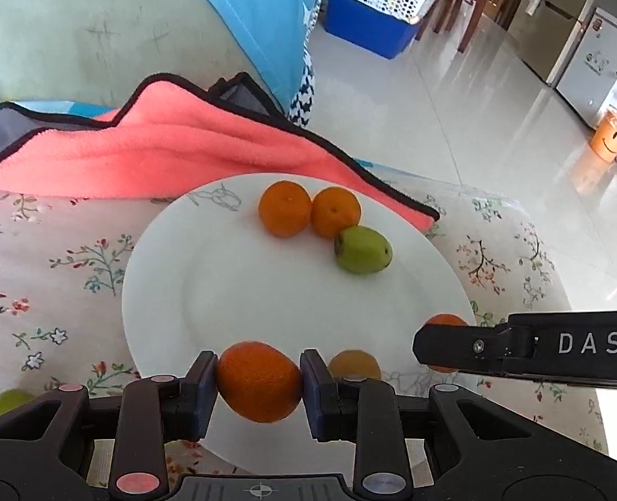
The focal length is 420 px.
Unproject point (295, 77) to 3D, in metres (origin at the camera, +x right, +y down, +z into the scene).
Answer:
(-0.009, -0.150, 0.343)

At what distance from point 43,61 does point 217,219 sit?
9.75 inches

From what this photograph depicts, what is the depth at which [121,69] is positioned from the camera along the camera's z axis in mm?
315

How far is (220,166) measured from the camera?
10.99 inches

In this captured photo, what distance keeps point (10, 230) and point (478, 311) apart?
31.6cm

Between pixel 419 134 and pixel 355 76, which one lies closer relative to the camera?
pixel 419 134

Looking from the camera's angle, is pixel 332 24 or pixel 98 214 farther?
pixel 332 24

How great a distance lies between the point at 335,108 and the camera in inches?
45.82

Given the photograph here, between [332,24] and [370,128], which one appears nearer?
[370,128]

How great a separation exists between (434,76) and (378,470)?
184.9 cm

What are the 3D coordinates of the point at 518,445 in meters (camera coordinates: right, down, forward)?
(0.041, 0.036, 0.066)

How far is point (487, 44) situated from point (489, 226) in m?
3.11

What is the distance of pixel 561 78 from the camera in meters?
2.37

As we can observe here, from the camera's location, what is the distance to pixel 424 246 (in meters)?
0.28

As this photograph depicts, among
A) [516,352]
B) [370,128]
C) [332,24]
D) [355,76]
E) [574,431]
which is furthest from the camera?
[332,24]

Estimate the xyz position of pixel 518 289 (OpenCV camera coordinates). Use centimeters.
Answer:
(17.3, 3.1, 31.4)

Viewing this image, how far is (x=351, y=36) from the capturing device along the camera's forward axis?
1600 millimetres

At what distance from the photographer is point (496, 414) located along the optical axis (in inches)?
3.26

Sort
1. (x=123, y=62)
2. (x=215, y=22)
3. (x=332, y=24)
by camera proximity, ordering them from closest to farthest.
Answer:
(x=215, y=22), (x=123, y=62), (x=332, y=24)

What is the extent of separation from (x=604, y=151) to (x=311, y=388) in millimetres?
2407

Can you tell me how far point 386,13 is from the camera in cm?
146.9

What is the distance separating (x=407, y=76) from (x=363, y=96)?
1.277 feet

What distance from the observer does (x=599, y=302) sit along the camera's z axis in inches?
38.26
